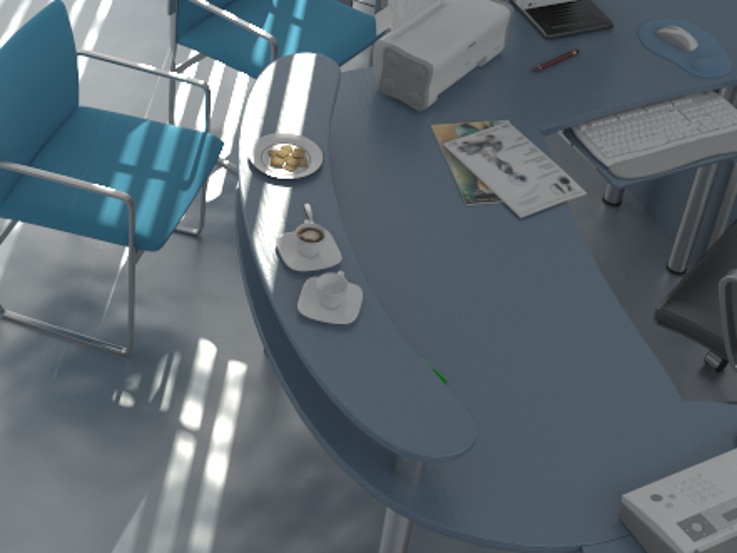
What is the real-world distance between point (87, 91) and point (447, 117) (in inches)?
64.2

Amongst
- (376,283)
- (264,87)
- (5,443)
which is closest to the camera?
(376,283)

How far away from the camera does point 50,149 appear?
395cm

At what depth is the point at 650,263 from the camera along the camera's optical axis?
4.46 meters

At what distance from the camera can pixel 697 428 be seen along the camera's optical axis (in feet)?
9.63

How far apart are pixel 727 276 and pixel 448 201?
671 millimetres

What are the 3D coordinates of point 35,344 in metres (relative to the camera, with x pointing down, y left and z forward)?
(0.18, 0.88, 3.96)

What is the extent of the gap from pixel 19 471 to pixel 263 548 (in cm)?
62

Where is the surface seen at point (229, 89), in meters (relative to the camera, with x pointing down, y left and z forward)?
(-0.62, 0.46, 4.88)

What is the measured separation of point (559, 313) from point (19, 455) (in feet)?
4.63

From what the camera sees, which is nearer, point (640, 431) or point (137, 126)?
point (640, 431)

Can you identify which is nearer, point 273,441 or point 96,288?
point 273,441

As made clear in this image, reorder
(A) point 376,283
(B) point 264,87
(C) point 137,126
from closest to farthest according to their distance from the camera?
(A) point 376,283, (B) point 264,87, (C) point 137,126

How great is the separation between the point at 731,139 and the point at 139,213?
1.52 meters

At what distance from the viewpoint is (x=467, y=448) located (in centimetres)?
265

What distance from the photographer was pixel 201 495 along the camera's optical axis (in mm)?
3651

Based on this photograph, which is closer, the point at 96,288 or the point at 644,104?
the point at 644,104

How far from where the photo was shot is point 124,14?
5.14 meters

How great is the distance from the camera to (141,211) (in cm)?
377

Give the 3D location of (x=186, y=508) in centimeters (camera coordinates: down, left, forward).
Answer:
(55, 44, 362)

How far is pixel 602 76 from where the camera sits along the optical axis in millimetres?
3815

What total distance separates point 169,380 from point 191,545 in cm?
53

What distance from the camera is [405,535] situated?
2880 millimetres
